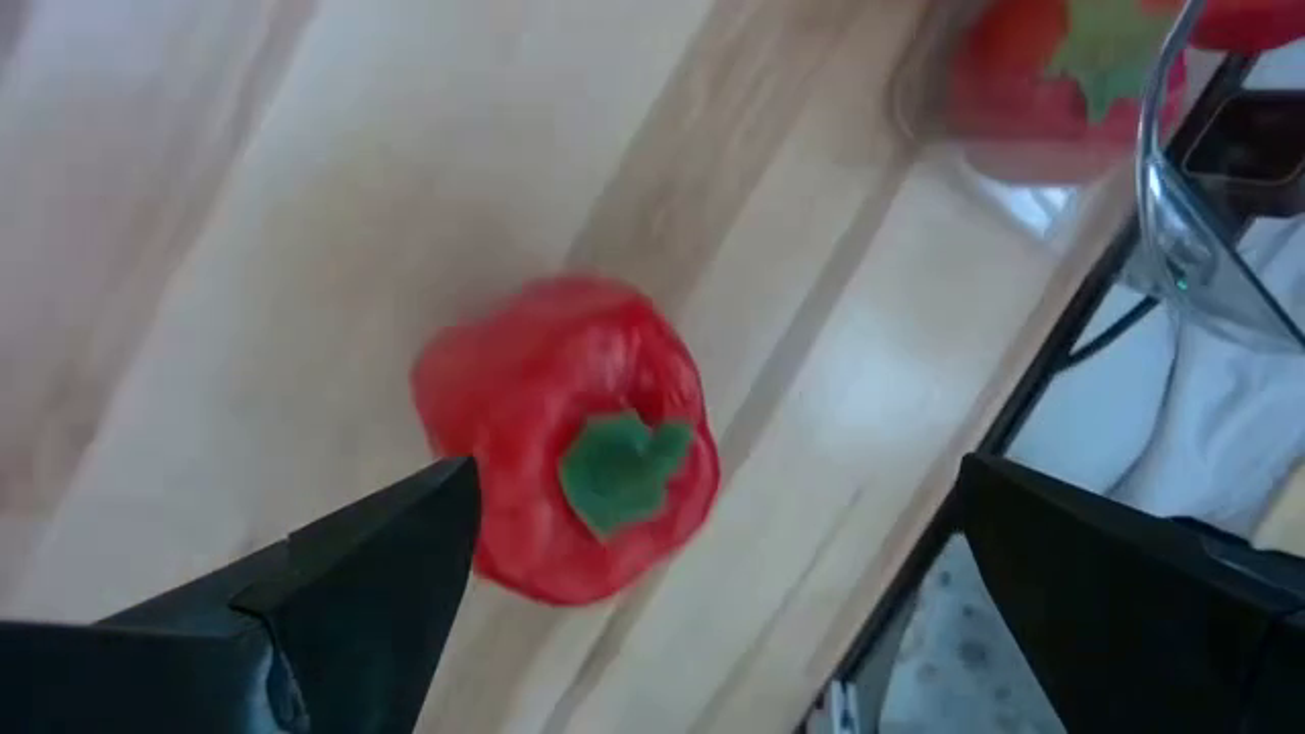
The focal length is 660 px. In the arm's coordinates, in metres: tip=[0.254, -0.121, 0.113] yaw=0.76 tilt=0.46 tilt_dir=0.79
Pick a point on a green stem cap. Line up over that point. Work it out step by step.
Green stem cap: at (616, 480)
Spot straight below the gripper: (608, 394)
Gap right in the image ≈ -0.001 m
Gap up in the image ≈ -0.018 m
Image right, in the arm's axes = (cos(yaw), sin(yaw)) = (cos(0.76), sin(0.76)) = (0.725, 0.689)
Image up, in the arm's axes = (-sin(yaw), cos(yaw)) = (-0.689, 0.725)
Move = gap right * image right + gap up * image up = -0.001 * (0.725, 0.689) + (-0.018) * (-0.689, 0.725) = (0.012, -0.014) m
New position = tip + move = (0.254, -0.121) + (0.012, -0.014) = (0.266, -0.135) m
Distance to move = sqrt(0.012^2 + (-0.014)^2) = 0.018 m
Already lined up (within 0.02 m)? 0.018 < 0.02, so yes
